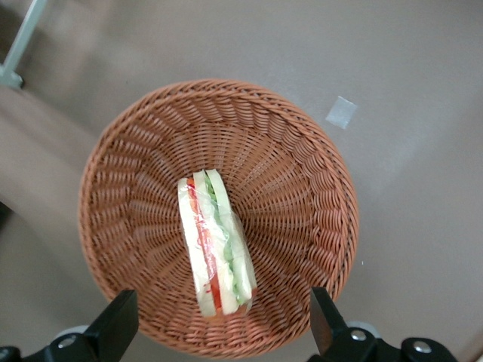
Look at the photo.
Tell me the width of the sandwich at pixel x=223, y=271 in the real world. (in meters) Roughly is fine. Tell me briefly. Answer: I'd estimate 0.05 meters.
